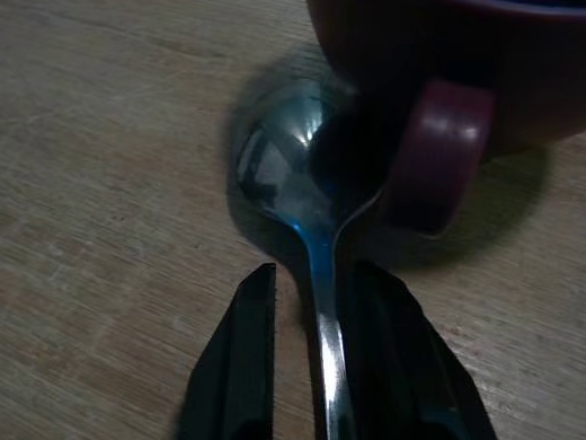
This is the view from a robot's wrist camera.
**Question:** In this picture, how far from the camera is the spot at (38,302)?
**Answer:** It's 10.9 centimeters away.

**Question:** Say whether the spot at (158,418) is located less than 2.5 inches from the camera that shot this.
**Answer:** no

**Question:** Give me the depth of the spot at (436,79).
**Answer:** I'd say 8.1 centimeters.

